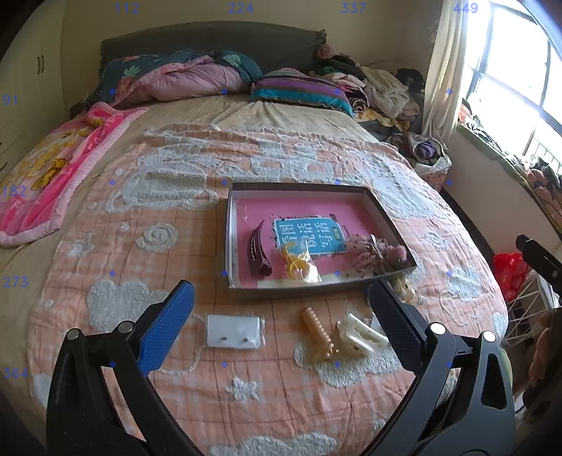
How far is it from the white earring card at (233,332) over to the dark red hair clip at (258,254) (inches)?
4.5 inches
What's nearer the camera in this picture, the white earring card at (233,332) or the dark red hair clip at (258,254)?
The white earring card
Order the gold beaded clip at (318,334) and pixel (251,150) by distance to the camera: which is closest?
The gold beaded clip at (318,334)
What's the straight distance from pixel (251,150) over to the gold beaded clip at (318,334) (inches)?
20.1 inches
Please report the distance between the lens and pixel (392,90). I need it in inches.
53.4 inches
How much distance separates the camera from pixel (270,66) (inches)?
60.4 inches
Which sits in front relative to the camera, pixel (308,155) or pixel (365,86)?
Pixel (308,155)
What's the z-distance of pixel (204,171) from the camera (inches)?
18.9 inches
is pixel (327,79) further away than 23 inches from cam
Yes
